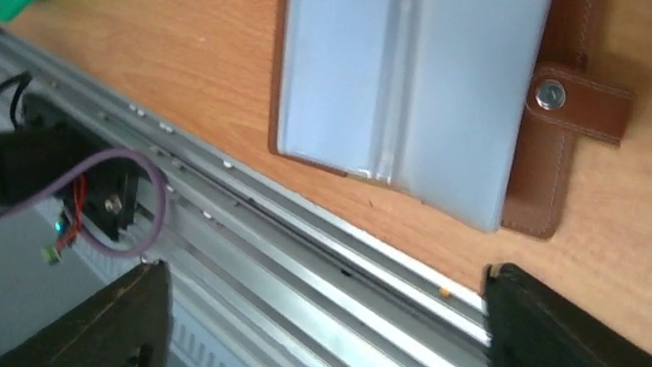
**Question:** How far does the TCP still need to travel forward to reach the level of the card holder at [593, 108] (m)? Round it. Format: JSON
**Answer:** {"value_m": 0.08}

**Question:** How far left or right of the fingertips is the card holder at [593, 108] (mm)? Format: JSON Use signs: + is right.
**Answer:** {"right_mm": 92}

